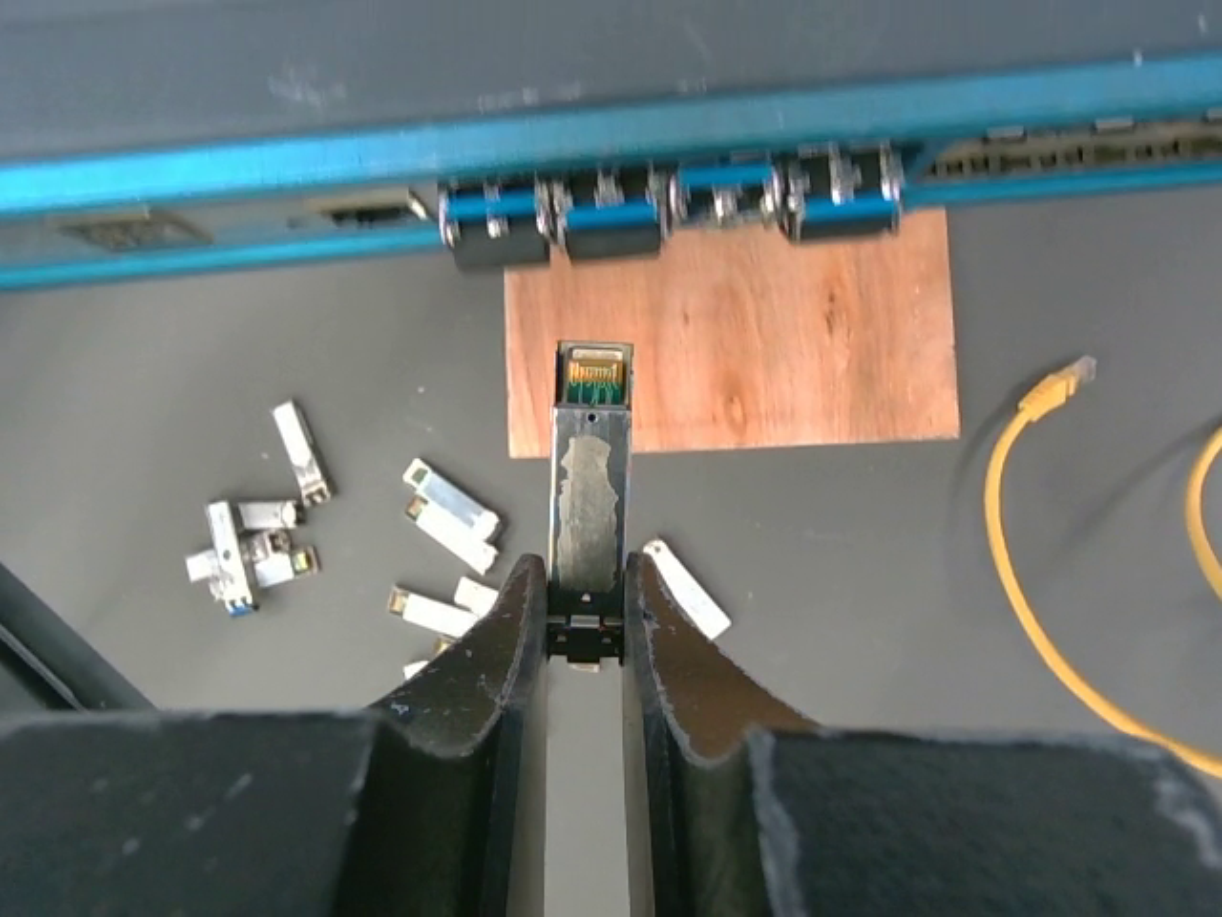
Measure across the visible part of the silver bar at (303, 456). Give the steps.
True span: about 5.6 cm
Edges: (285, 404), (320, 503)
Apparent span = sqrt((320 - 285)^2 + (503 - 404)^2) = 105 px
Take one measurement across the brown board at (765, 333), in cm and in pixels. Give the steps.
True span: about 22.1 cm
Edges: (505, 346), (952, 324)
Apparent span = sqrt((952 - 505)^2 + (346 - 324)^2) = 448 px
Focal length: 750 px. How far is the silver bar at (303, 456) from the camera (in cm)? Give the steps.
Depth = focal length * true span / apparent span = 750 * 5.6 / 105 = 40.0 cm
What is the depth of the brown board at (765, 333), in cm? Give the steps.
Depth = focal length * true span / apparent span = 750 * 22.1 / 448 = 37.0 cm
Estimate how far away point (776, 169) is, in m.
0.089
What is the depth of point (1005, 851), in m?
0.031
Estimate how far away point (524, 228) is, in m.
0.094
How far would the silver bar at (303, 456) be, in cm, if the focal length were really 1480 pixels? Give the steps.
Depth = focal length * true span / apparent span = 1480 * 5.6 / 105 = 78.9 cm
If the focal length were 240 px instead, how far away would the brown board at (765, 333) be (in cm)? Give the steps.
Depth = focal length * true span / apparent span = 240 * 22.1 / 448 = 11.8 cm
